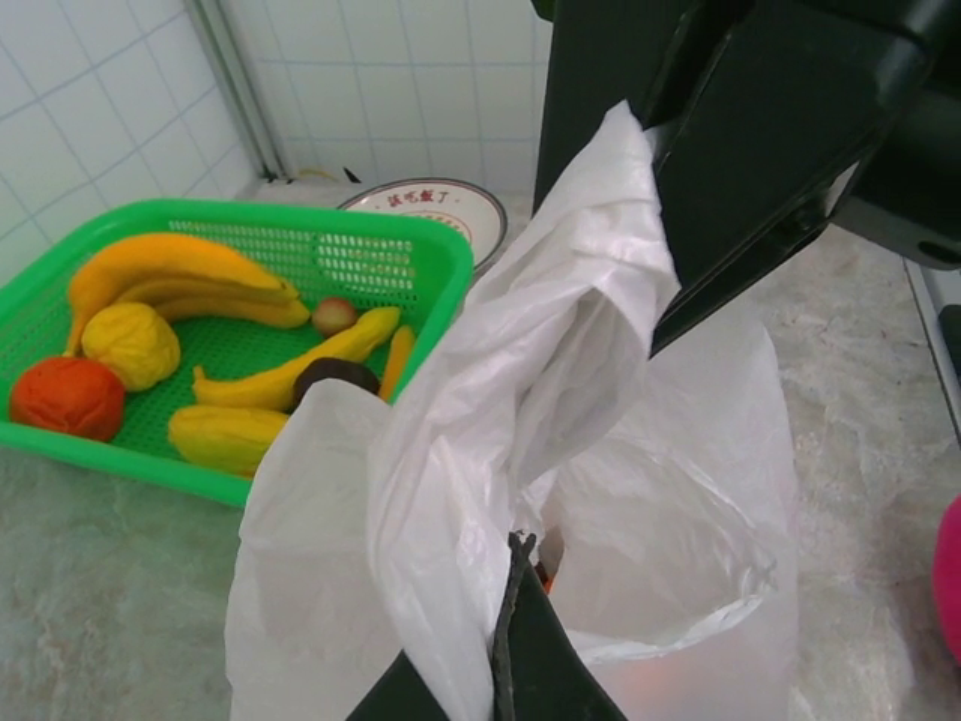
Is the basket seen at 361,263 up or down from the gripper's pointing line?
down
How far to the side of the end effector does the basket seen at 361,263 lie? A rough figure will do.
left by 10cm
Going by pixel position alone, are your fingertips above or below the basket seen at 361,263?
below
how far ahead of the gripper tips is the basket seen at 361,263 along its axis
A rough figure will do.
42cm
